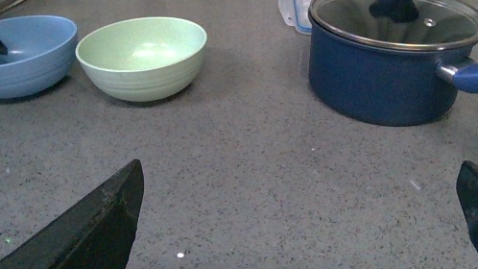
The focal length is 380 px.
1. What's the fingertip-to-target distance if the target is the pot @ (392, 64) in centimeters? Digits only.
25.3
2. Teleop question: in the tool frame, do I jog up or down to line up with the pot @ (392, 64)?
down
